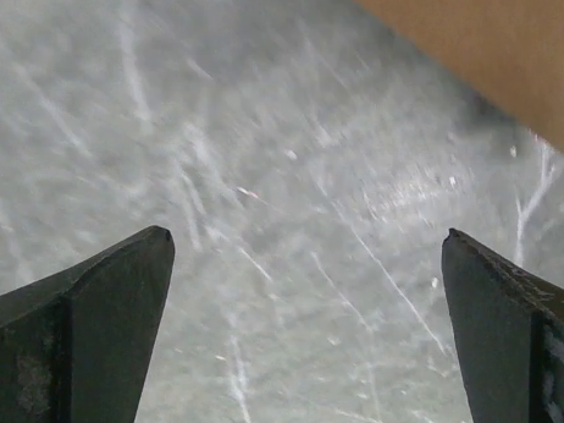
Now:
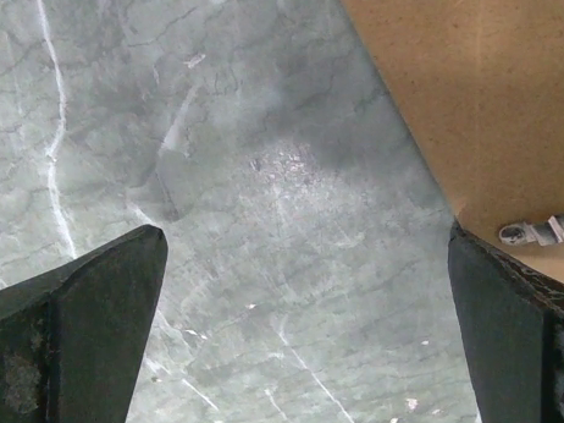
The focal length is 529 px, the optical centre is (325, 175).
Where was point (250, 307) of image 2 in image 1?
[291, 156]
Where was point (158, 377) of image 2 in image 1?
[218, 246]
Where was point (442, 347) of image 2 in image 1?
[469, 184]
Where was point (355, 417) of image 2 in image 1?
[398, 280]
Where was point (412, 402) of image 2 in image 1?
hidden
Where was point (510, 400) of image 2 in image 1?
on the gripper
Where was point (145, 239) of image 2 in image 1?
on the gripper
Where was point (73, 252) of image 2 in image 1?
[145, 114]
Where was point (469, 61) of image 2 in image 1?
out of view
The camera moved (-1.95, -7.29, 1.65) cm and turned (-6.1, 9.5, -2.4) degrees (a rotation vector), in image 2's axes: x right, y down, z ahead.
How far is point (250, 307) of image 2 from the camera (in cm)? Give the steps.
Match in image 1: (291, 156)
Lens distortion: small
Corrected for the turn = (291, 156) rotated by (6.1, -9.5, 2.4) degrees = (202, 95)
Disparity in y = 95 − 307 = -212 px
Pixels from centre = 95 − 175 = -80 px
Depth = (focal length × move down − pixels from centre × move ahead) / disparity = (529 × (-7.29) − (-80) × 1.65) / (-212) = (-3856.41 − (-132)) / (-212) = -3724.41 / (-212) = 17.6 cm
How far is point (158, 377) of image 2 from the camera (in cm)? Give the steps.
Match in image 1: (218, 246)
Lens distortion: small
Corrected for the turn = (218, 246) rotated by (6.1, -9.5, 2.4) degrees = (122, 185)
Disparity in y = 185 − 377 = -192 px
Pixels from centre = 185 − 175 = 10 px
Depth = (focal length × move down − pixels from centre × move ahead) / disparity = (529 × (-7.29) − 10 × 1.65) / (-192) = (-3856.41 − 16.5) / (-192) = -3872.91 / (-192) = 20.2 cm
